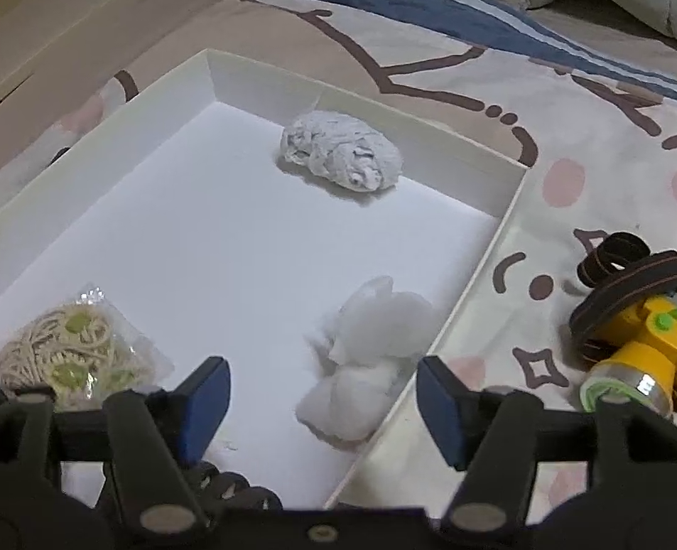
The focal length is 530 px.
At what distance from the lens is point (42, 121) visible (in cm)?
44.1

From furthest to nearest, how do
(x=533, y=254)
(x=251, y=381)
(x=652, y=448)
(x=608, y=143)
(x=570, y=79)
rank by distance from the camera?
(x=570, y=79) → (x=608, y=143) → (x=533, y=254) → (x=251, y=381) → (x=652, y=448)

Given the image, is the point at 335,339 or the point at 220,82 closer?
the point at 335,339

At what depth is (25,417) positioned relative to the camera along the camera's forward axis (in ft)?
0.256

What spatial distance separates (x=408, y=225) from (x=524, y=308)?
91mm

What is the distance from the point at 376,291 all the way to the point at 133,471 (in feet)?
0.641

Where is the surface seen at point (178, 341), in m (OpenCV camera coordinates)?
(-0.092, 0.039, 0.298)

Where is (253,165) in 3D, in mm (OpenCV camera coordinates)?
(-61, -79, 376)

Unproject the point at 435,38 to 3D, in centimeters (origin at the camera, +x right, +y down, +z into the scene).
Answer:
(8.7, -20.8, 43.1)

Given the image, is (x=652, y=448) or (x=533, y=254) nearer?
(x=652, y=448)

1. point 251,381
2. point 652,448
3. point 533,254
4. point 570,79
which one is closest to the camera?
point 652,448

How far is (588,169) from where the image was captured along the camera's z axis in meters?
0.341

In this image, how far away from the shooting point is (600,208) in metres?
0.324

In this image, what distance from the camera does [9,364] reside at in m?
0.258

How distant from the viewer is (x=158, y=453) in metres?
0.073

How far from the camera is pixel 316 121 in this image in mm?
334

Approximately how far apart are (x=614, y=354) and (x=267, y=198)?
0.240 m

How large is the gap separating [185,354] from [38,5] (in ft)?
2.028

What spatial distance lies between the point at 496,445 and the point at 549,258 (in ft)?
0.865

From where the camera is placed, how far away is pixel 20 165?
357 mm

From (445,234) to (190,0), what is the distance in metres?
0.444

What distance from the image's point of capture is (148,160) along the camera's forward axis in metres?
0.386

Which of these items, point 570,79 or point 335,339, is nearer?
point 335,339
